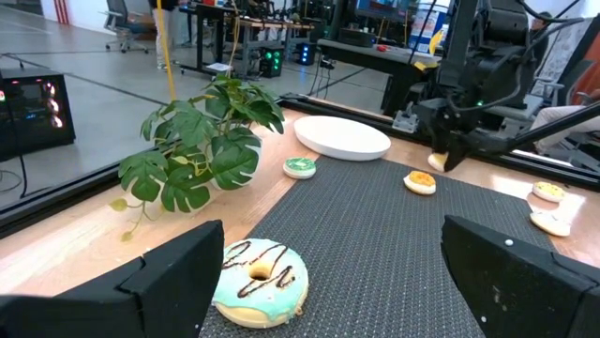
farther from camera: the surface at column 150, row 121 than the surface at column 134, row 15? Reply YES or NO.

NO

distance from camera to the surface at column 262, row 222? Roughly is fine.

approx. 0.35 meters

Find the depth of the surface at column 345, row 222. Roughly is fine.

approx. 0.38 meters

Quick one: the surface at column 72, row 273 or the surface at column 271, row 19, which is farther out from the camera?

the surface at column 271, row 19

